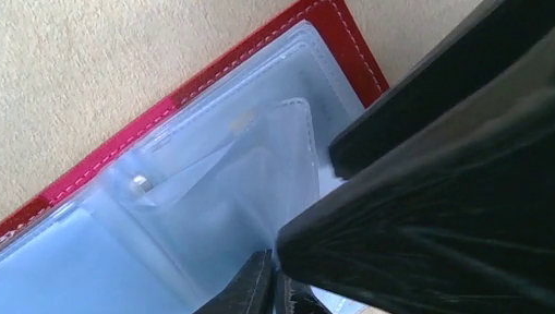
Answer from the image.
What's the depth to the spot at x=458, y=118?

7.5 cm

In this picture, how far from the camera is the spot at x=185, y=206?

13.9 cm

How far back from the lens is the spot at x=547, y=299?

7.7 cm

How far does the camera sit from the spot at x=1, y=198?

13.0 cm

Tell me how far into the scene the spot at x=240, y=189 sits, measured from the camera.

14.1 cm

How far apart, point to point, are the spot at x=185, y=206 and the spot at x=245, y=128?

2.9 cm

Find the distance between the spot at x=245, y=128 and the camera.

13.9 cm

